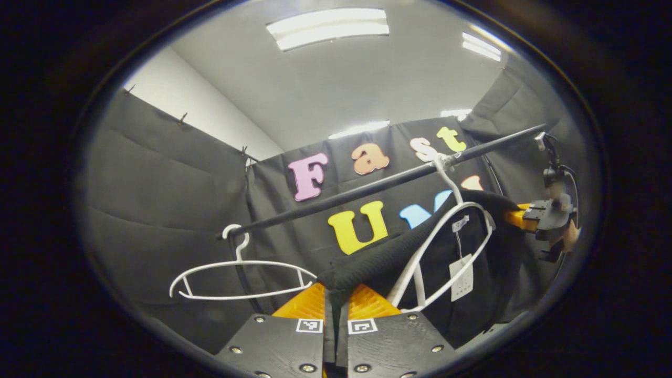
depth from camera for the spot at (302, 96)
About 1.76 meters
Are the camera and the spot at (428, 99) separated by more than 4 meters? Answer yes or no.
No
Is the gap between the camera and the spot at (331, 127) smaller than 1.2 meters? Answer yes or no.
No
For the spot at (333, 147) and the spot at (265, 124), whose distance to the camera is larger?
The spot at (265, 124)
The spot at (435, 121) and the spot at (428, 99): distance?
About 1.30 meters
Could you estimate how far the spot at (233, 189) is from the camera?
About 0.98 meters
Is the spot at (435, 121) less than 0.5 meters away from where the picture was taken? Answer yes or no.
No
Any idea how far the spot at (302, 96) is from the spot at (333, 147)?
About 1.22 meters
